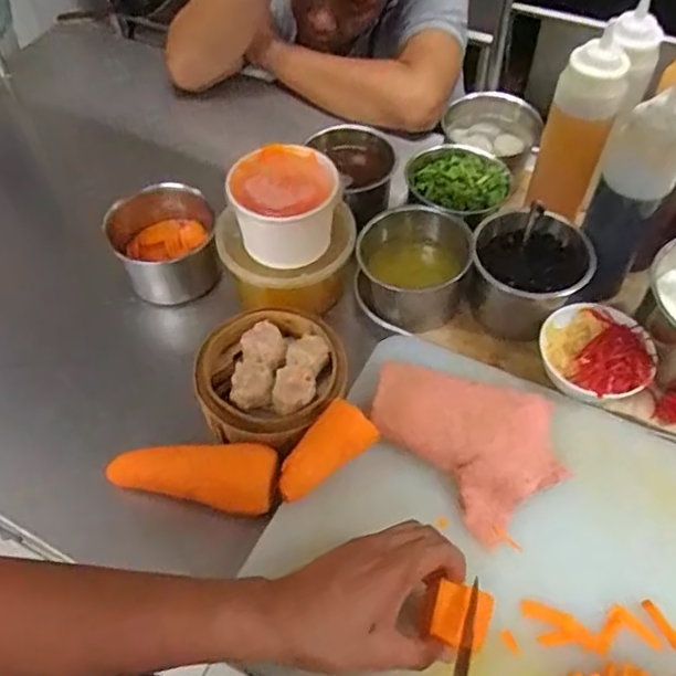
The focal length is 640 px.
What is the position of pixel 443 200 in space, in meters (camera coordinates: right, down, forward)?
(0.119, -0.155, 0.720)

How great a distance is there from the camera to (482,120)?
83.0 centimetres

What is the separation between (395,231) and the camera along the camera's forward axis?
72.0 centimetres

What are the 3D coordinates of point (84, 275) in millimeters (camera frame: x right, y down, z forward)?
(-475, -117, 1193)

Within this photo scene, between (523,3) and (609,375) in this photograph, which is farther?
(523,3)

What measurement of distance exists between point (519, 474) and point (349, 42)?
76.6 cm

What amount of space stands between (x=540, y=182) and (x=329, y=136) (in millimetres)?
255

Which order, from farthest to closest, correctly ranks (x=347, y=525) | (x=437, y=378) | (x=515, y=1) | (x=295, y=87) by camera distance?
(x=515, y=1)
(x=295, y=87)
(x=437, y=378)
(x=347, y=525)

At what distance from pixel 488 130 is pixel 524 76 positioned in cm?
145.1

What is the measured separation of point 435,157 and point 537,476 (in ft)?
1.278

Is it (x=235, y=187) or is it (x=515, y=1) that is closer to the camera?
(x=235, y=187)

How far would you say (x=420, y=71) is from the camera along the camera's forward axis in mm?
973

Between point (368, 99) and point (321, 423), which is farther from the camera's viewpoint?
point (368, 99)

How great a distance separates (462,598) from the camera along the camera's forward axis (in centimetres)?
47.6

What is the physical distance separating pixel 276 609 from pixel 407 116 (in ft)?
2.690

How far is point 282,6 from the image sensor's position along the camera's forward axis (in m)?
0.944

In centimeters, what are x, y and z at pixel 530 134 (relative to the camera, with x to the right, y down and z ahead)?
(25.0, -26.4, 82.6)

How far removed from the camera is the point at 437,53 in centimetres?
95.4

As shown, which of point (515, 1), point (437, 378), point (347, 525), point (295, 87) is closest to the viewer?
point (347, 525)

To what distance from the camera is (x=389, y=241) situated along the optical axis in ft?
2.374

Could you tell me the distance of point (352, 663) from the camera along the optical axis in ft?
1.425

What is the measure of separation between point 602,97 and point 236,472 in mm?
505

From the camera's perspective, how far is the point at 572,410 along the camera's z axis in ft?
2.009
